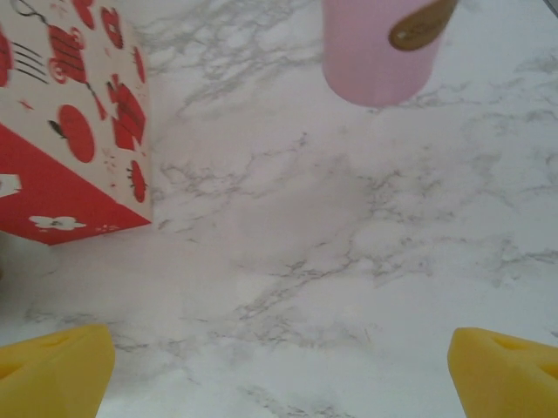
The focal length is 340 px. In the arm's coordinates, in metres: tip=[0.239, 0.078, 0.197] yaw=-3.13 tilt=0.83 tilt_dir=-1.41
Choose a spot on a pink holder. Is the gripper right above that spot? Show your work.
Pink holder: pixel (376, 48)
Going straight down, the gripper lands at: (321, 349)
Error right in the picture: about 0.056 m
Error up in the picture: about 0.216 m
Picture right, in the arm's axes = (cos(yaw), sin(yaw)) = (cos(-3.13), sin(-3.13)) = (-1.000, -0.012)
Picture up, in the arm's axes = (-sin(yaw), cos(yaw)) = (0.012, -1.000)
Move = error right * picture right + error up * picture up = 0.056 * (-1.000, -0.012) + 0.216 * (0.012, -1.000) = (-0.053, -0.217) m
New position = tip + move = (0.239, 0.078) + (-0.053, -0.217) = (0.186, -0.139) m
Distance to move = sqrt((-0.053)^2 + (-0.217)^2) = 0.223 m
Lined up (within 0.02 m)? 0.223 >= 0.02, so no
